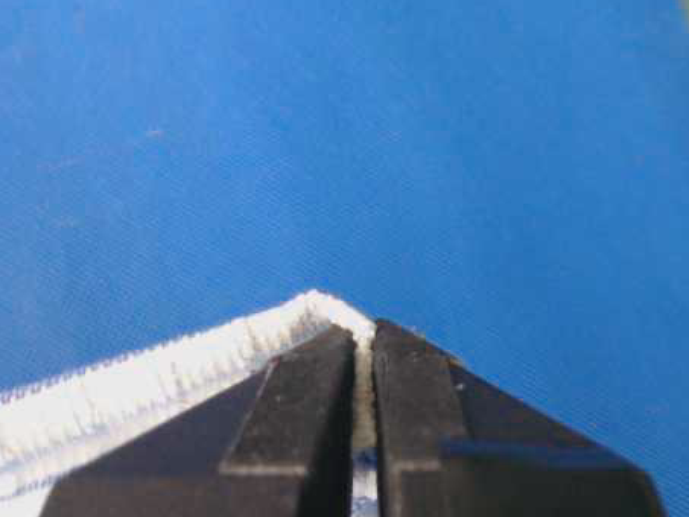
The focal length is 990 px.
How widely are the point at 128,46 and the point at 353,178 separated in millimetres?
76

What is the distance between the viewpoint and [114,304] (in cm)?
26.1

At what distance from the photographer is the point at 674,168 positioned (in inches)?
11.78

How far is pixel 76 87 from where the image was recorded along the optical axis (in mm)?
284

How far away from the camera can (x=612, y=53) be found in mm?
312

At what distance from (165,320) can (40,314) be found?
3.2 centimetres

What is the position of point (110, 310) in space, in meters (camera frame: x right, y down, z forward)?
(-0.061, 0.014, 0.260)

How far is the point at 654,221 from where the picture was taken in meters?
0.29

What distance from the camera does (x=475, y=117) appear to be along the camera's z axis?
0.30 metres

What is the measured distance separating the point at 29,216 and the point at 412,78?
11.8cm

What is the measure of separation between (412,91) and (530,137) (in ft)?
0.12

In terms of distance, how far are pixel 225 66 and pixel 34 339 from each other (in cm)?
9.7

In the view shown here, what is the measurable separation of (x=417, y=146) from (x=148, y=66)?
0.08m

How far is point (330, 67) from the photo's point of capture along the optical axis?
298mm

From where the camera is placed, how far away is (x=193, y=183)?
0.909ft

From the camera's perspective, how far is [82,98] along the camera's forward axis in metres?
0.28

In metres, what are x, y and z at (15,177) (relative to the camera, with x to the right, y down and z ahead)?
(-0.089, -0.022, 0.271)

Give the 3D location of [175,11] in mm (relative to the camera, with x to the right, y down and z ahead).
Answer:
(-50, -73, 298)
